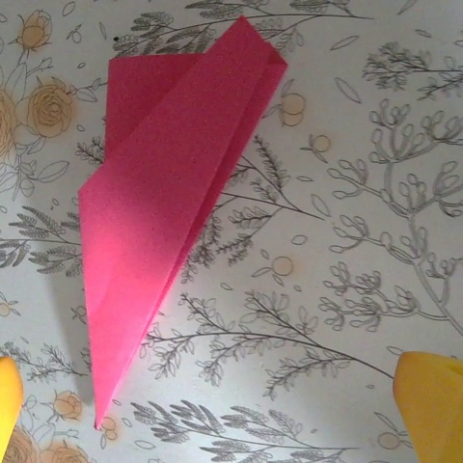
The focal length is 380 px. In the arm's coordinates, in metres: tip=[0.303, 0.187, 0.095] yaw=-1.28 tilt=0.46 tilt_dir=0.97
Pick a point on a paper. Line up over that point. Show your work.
Paper: pixel (184, 113)
Going straight down, the gripper lands at: (260, 294)
Error right in the image ≈ -0.026 m
Error up in the image ≈ 0.078 m
Image right, in the arm's axes = (cos(yaw), sin(yaw)) = (cos(-1.28), sin(-1.28)) = (0.287, -0.958)
Image up, in the arm's axes = (-sin(yaw), cos(yaw)) = (0.958, 0.287)
Move = error right × image right + error up × image up = -0.026 × (0.287, -0.958) + 0.078 × (0.958, 0.287) = (0.067, 0.047) m
Target = tip + move = (0.303, 0.187) + (0.067, 0.047) = (0.370, 0.234) m
Distance to move = √(0.067² + 0.047²) = 0.082 m
Lined up to begin with (within 0.02 m)? 0.082 ≥ 0.02, so no
